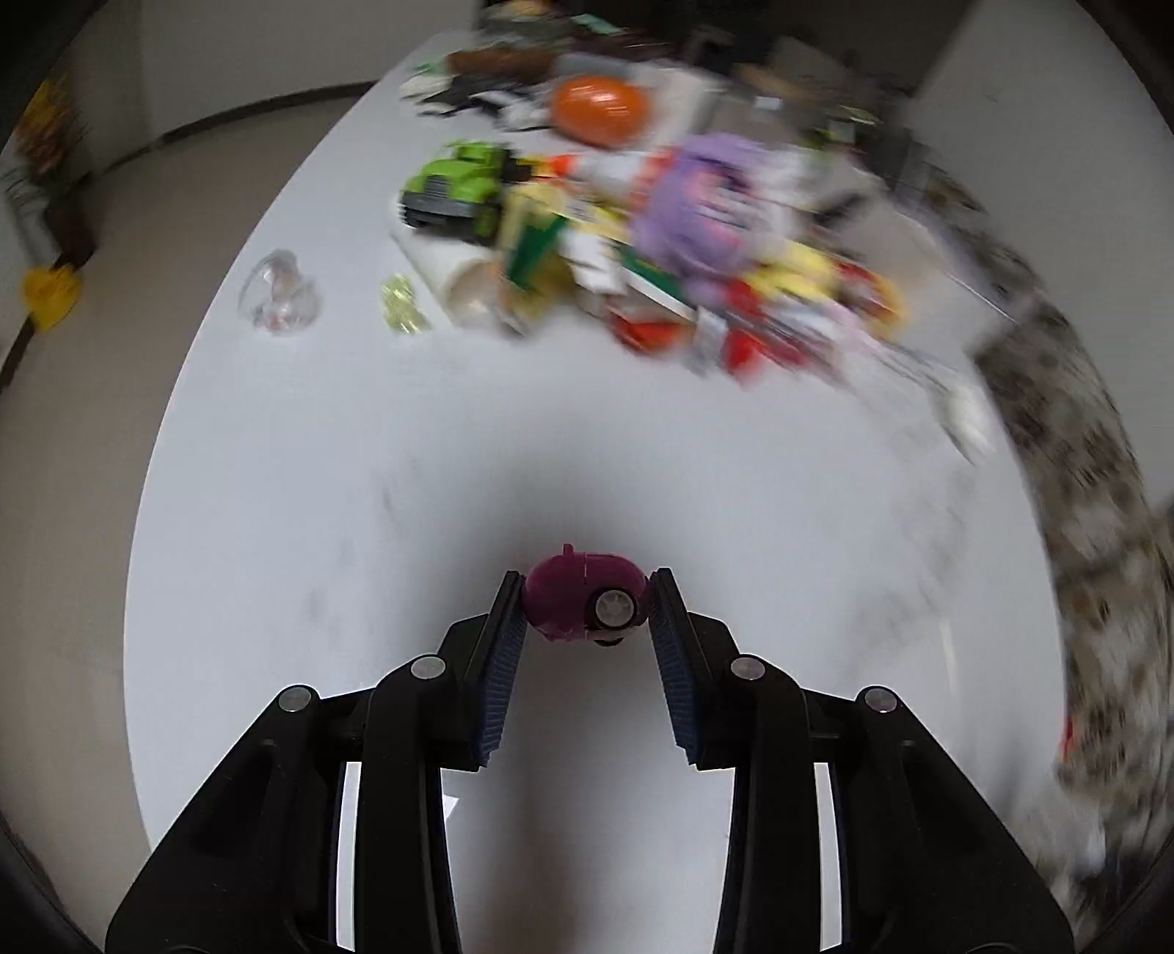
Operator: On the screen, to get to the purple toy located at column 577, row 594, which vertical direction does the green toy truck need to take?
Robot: down
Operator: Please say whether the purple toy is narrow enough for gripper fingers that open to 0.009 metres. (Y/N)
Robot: N
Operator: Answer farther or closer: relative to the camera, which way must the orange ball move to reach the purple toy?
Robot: closer
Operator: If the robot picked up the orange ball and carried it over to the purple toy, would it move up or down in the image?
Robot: down
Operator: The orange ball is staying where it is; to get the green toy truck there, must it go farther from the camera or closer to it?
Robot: farther
